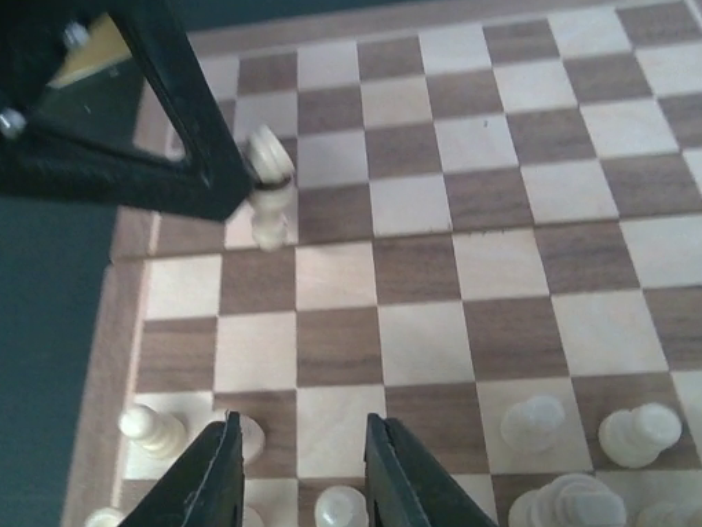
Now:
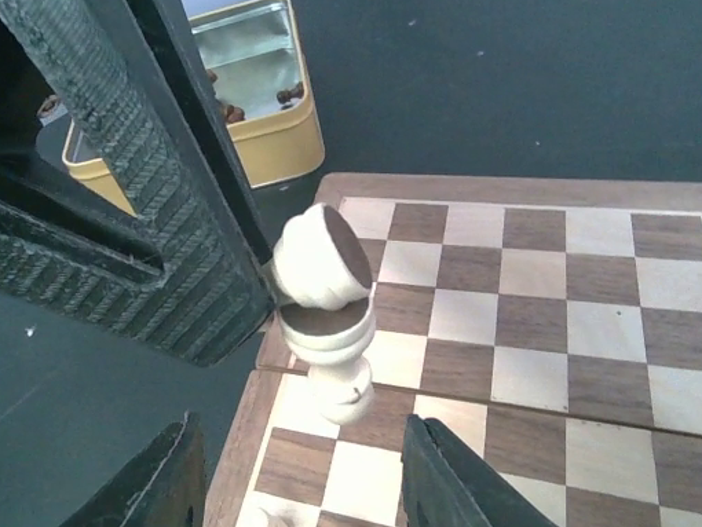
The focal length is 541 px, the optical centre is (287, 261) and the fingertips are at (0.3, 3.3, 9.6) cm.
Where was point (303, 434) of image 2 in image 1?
[179, 319]
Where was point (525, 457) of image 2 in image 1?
[417, 283]
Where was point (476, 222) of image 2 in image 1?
[329, 62]
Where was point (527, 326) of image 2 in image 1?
[399, 155]
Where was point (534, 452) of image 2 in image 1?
[426, 276]
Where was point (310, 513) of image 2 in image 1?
[202, 400]
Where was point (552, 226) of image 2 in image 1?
[407, 52]
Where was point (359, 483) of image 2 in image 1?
[252, 354]
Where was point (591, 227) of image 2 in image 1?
[446, 46]
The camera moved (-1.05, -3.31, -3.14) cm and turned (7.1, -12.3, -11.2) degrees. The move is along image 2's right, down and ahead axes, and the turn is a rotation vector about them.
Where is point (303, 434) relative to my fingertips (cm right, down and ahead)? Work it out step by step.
Same point in image 1: (179, 319)
Lens distortion: small
With the camera's turn undone = (179, 319) rotated by (-7.1, 12.3, 11.2) degrees = (279, 375)
Disparity in y = 375 − 434 = -59 px
Pixels from centre = 375 − 261 = 114 px
Depth = (focal length × move down − pixels from centre × move ahead) ÷ disparity = (541 × (-3.31) − 114 × (-3.14)) ÷ (-59) = (-1790.71 − (-357.96)) ÷ (-59) = -1432.75 ÷ (-59) = 24.3 cm
Right of the camera = (x − centre x) × depth ÷ focal length = (303 − 287) × 24.3 ÷ 541 = 0.7 cm
Down from the camera = (y − centre y) × depth ÷ focal length = (434 − 261) × 24.3 ÷ 541 = 7.8 cm
Offset = (right, down, depth) − fingertips = (0.7, 7.8, 24.3) − (0.3, 3.3, 9.6) = (0.4, 4.5, 14.7) cm
Between the fingers? no
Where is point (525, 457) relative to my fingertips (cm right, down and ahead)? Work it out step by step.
Same point in image 1: (417, 283)
Lens distortion: small
With the camera's turn undone = (417, 283) rotated by (-7.1, 12.3, 11.2) degrees = (537, 395)
Disparity in y = 395 − 457 = -62 px
Pixels from centre = 395 − 261 = 134 px
Depth = (focal length × move down − pixels from centre × move ahead) ÷ disparity = (541 × (-3.31) − 134 × (-3.14)) ÷ (-62) = (-1790.71 − (-420.76)) ÷ (-62) = -1369.95 ÷ (-62) = 22.1 cm
Right of the camera = (x − centre x) × depth ÷ focal length = (525 − 287) × 22.1 ÷ 541 = 9.7 cm
Down from the camera = (y − centre y) × depth ÷ focal length = (457 − 261) × 22.1 ÷ 541 = 8.0 cm
Offset = (right, down, depth) − fingertips = (9.7, 8.0, 22.1) − (0.3, 3.3, 9.6) = (9.4, 4.7, 12.5) cm
Between the fingers? no
